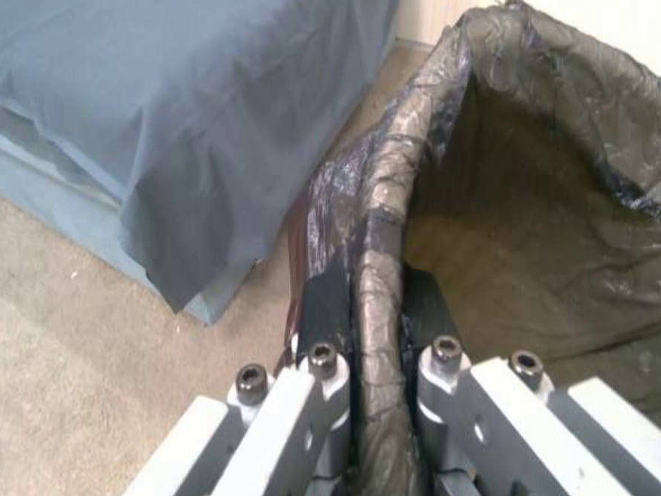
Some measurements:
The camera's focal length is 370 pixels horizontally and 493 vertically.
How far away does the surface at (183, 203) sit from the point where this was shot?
34.9 cm or so.
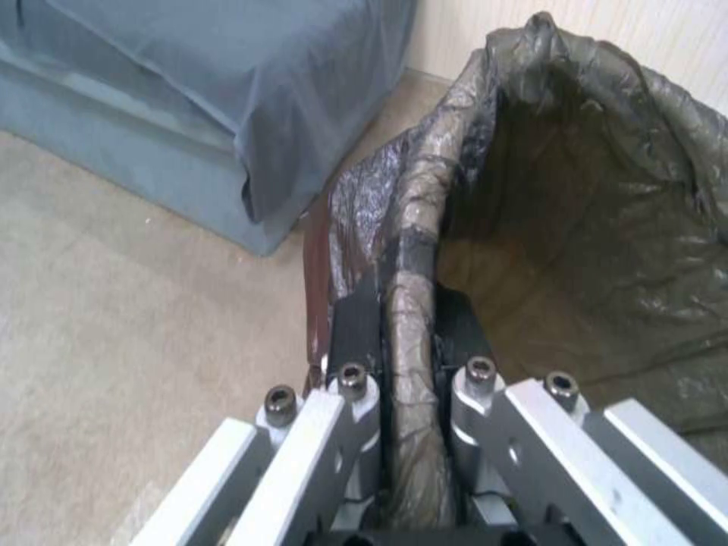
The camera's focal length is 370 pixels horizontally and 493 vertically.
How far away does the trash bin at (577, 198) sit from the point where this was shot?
19.6 cm or so.
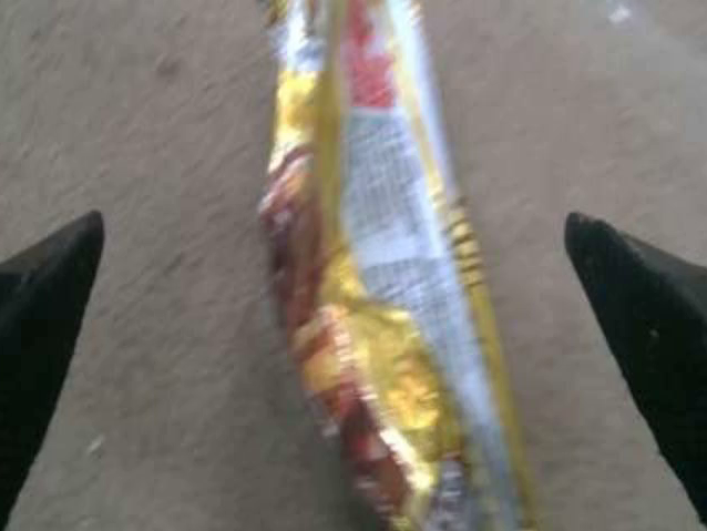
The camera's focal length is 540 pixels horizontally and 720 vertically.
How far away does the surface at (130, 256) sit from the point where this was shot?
19.0 cm or so.
